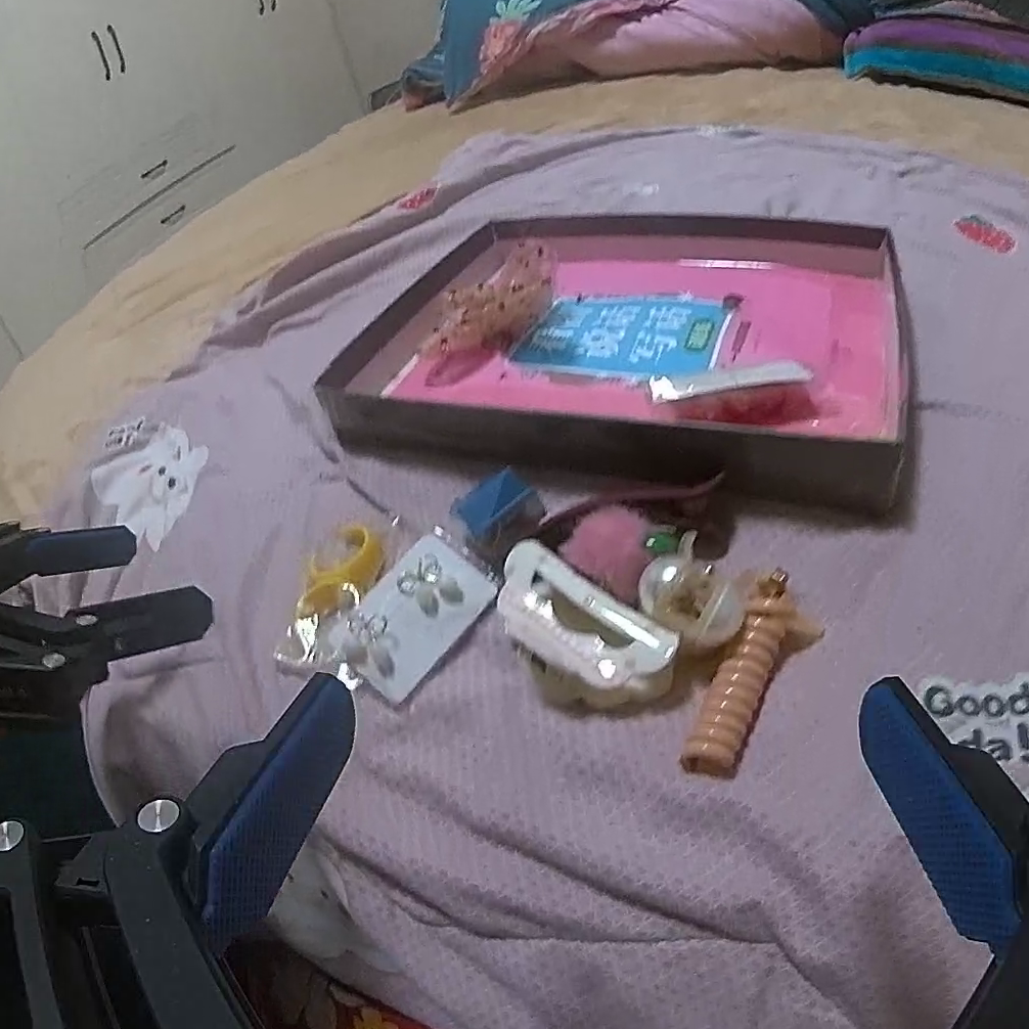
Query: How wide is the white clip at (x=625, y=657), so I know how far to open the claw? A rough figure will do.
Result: Approximately 3 cm.
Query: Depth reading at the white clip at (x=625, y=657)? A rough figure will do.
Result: I'd estimate 21 cm.
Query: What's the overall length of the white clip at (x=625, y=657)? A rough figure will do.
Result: Maybe 7 cm.
